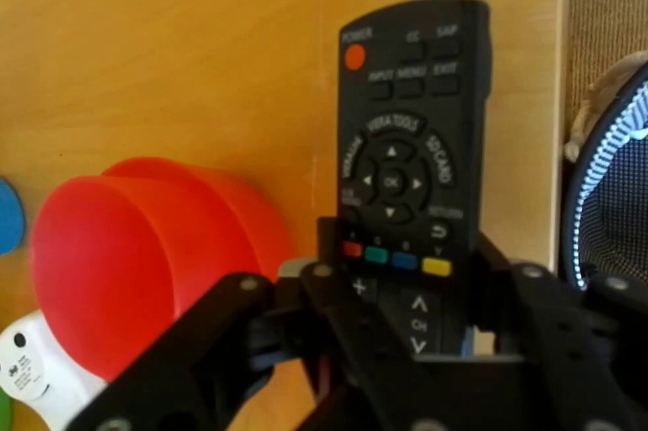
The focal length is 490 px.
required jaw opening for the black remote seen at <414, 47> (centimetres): 4.4
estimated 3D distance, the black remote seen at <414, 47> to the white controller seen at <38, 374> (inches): 12.3
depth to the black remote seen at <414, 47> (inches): 5.2
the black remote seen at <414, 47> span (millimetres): 76
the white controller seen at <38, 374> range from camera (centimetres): 31.3
